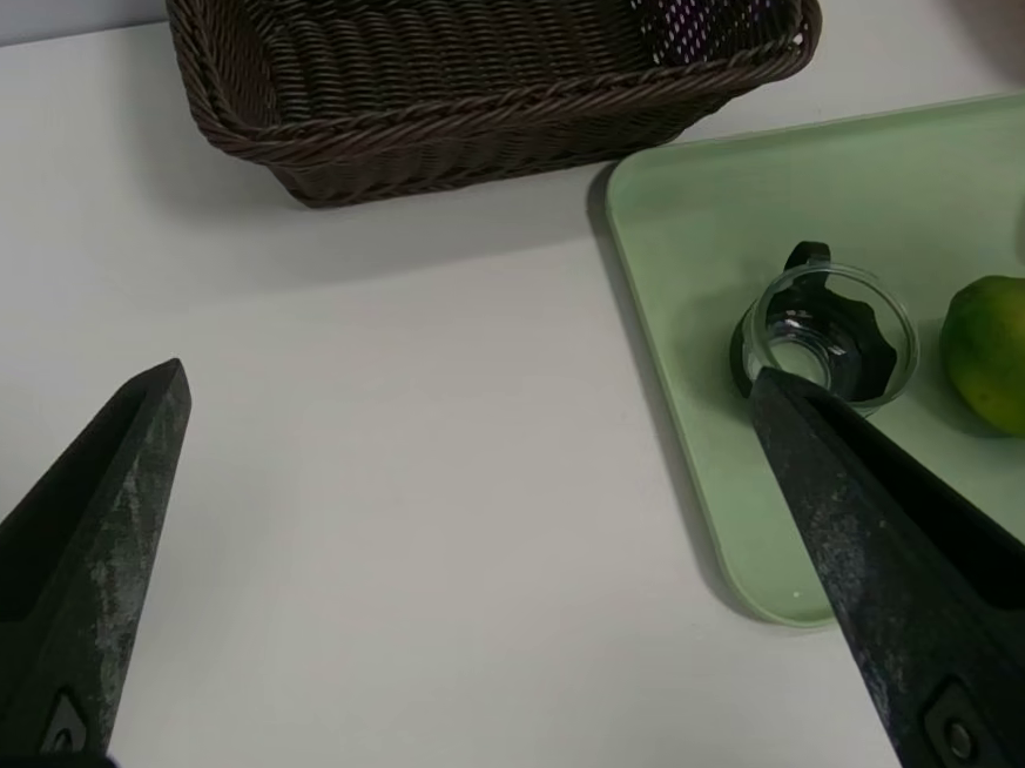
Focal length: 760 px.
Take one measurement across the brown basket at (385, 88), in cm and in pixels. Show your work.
True span ~ 26.0 cm
Opposite edges: (188, 95), (736, 95)
Apparent span = 736 - 188 = 548 px
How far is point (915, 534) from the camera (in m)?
0.085
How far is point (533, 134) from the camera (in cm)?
38.8
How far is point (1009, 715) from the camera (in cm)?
7.0
